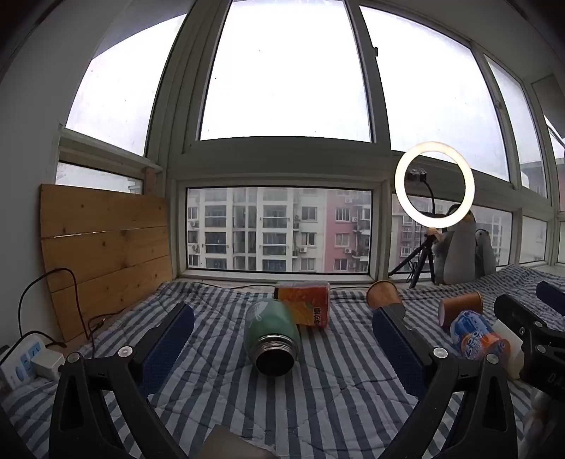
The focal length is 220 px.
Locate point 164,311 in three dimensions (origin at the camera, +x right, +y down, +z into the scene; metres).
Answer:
(-0.256, 0.152, 0.401)

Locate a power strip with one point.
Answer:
(21, 360)

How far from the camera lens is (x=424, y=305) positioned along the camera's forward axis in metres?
0.44

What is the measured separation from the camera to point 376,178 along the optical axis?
2.050 ft

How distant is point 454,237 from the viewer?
58.4cm

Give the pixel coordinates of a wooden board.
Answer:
[106, 240]

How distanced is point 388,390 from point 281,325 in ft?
0.54

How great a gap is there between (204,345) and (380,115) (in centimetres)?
81.5

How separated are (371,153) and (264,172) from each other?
34.8 centimetres

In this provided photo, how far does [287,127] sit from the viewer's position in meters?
0.65

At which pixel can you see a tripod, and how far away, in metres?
(422,257), 0.565 metres

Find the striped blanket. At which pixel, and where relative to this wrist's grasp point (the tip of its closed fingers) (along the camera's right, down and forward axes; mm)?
(318, 399), offset (40, 144, 65)

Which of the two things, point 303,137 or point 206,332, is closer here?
point 206,332

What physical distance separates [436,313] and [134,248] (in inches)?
29.40

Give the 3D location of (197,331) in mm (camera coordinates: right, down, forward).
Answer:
(-151, 157, 336)

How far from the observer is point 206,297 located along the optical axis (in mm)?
491

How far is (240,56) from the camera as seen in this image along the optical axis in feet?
2.01

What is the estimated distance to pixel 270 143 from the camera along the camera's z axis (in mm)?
624

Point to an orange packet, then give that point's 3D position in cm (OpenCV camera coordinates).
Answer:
(305, 307), at (3.9, 11.4, 35.9)

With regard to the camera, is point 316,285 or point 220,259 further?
point 220,259

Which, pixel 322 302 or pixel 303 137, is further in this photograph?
pixel 303 137

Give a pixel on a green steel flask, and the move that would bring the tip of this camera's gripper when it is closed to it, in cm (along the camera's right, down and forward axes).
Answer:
(272, 335), offset (-1.3, 7.9, 11.2)

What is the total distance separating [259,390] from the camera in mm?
209
